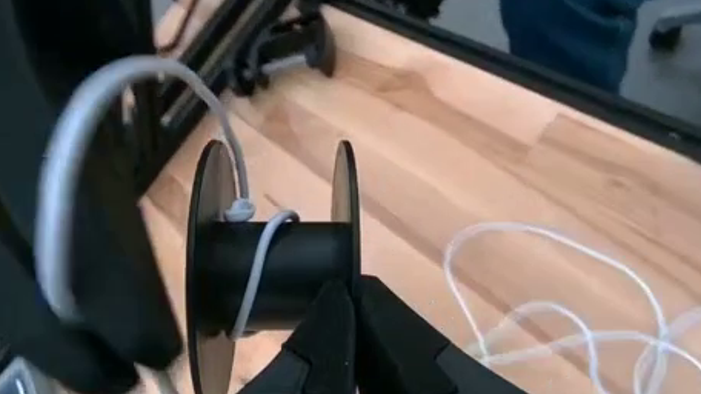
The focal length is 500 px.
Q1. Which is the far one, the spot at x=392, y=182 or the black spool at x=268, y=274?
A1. the spot at x=392, y=182

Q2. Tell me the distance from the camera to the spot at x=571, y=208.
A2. about 32.7 cm

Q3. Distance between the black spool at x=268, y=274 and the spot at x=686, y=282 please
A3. about 26.6 cm

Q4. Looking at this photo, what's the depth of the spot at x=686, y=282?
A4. about 28.7 cm

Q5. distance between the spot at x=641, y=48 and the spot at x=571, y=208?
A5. about 98.2 cm

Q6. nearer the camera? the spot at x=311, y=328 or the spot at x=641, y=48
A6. the spot at x=311, y=328

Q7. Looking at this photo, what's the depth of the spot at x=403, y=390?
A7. about 6.4 cm

